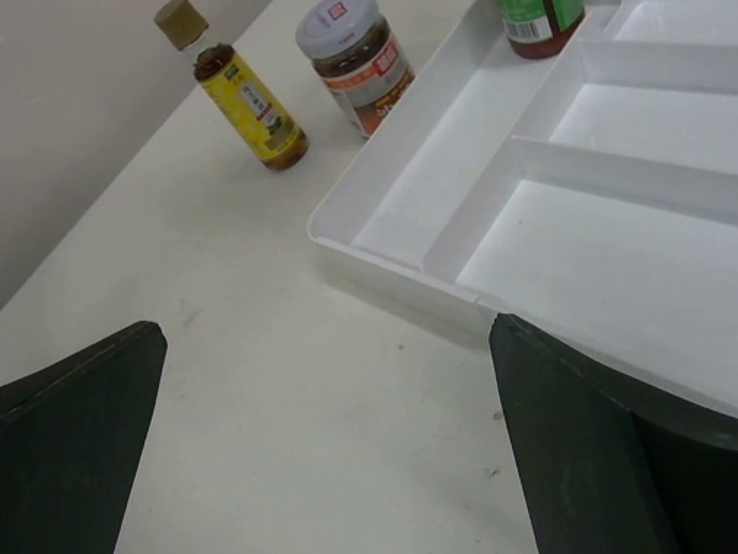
camera-to-small yellow-brown bottle @ column 244, row 92 distance:
0.42 m
the point at column 209, row 239 camera distance:
0.48 m
the point at column 588, row 331 depth from viewpoint:
0.28 m
depth order the point at column 670, row 389 vs the point at column 293, row 420 - farther:
The point at column 293, row 420
Distance (the small yellow-brown bottle @ column 244, row 92, the point at column 293, row 420):
0.25 m
real distance the point at column 588, row 331 to the point at column 238, row 121:
0.30 m
the point at column 686, row 247 camera depth:
0.28 m
the point at column 209, row 239 to the point at column 511, row 289 straight line:
0.27 m
